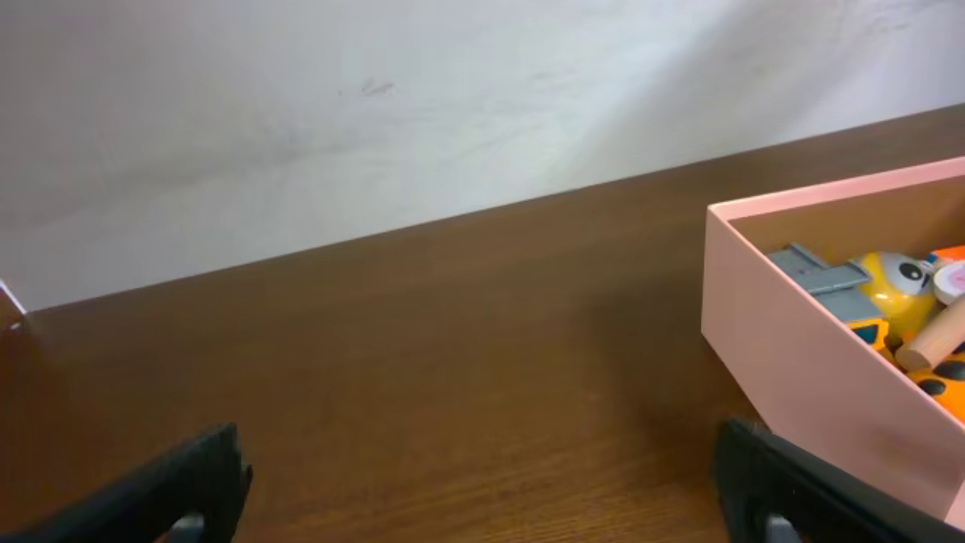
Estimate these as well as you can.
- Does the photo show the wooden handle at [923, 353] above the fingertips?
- Yes.
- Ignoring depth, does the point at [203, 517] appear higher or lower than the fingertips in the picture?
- Lower.
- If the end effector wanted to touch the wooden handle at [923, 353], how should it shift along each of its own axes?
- 217 millimetres right, 68 millimetres down and 127 millimetres forward.
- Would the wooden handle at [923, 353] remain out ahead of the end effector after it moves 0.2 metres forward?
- No.
